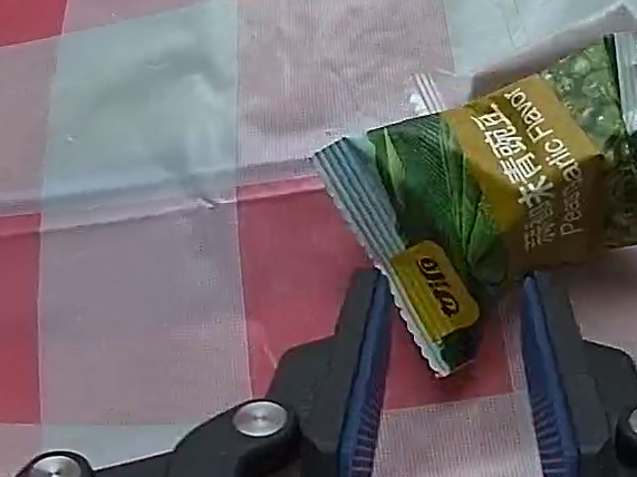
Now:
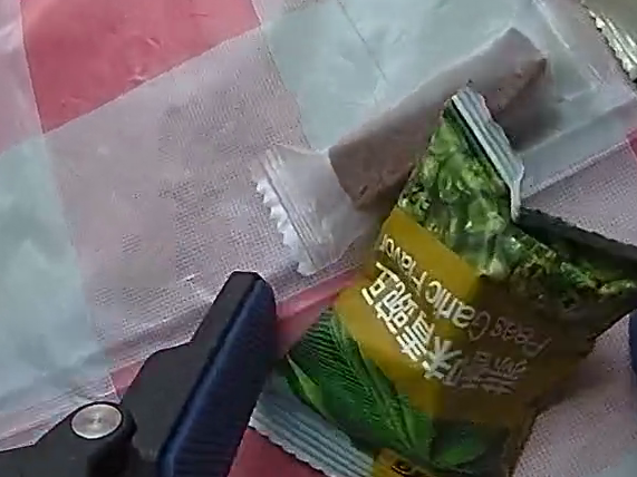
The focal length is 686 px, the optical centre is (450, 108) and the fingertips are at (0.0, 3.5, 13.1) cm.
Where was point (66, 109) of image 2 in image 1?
out of view
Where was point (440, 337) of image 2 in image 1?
[544, 177]
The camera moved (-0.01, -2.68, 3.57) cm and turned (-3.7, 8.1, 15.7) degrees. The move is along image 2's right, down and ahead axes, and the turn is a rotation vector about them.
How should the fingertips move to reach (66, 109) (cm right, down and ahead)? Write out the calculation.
Same point in image 1: out of view, so can't triangulate
Estimated depth: about 13.8 cm
Right of the camera: about -8.7 cm
Down from the camera: about 0.0 cm
Offset = (right, down, depth) - fingertips = (-8.7, 0.0, 13.8) - (0.0, 3.5, 13.1) = (-8.7, -3.5, 0.7) cm
If I closed now, would that point be between the fingertips? no
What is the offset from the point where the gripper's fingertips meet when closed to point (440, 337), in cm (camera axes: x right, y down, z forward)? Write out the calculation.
Same point in image 1: (544, 177)
Lens distortion: small
With the camera's turn undone = (544, 177) rotated by (3.7, -8.1, -15.7) degrees = (456, 118)
Shift in y = 118 - 337 = -219 px
Pixels from centre = 118 - 108 = 10 px
Depth = (focal length * move down - pixels from centre * move ahead) / shift = (686 * (-2.68) - 10 * 3.57) / (-219) = (-1838.48 - 35.7) / (-219) = -1874.18 / (-219) = 8.6 cm
Right of the camera = (x - centre x) * depth / focal length = (440 - 450) * 8.6 / 686 = -0.1 cm
Down from the camera = (y - centre y) * depth / focal length = (337 - 108) * 8.6 / 686 = 2.9 cm
Offset = (right, down, depth) - fingertips = (-0.1, 2.9, 8.6) - (0.0, 3.5, 13.1) = (-0.1, -0.6, -4.5) cm
If I closed now, would that point be between the fingertips? maybe
